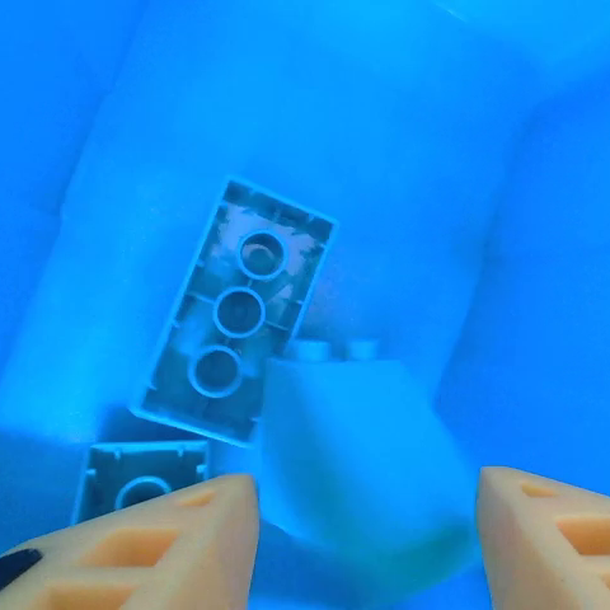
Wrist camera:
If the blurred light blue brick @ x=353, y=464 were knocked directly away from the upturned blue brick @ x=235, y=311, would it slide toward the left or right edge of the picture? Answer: right
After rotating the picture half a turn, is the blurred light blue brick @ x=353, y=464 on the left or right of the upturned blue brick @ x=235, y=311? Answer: left
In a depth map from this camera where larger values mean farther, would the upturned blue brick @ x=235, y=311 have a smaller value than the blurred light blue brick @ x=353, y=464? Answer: no
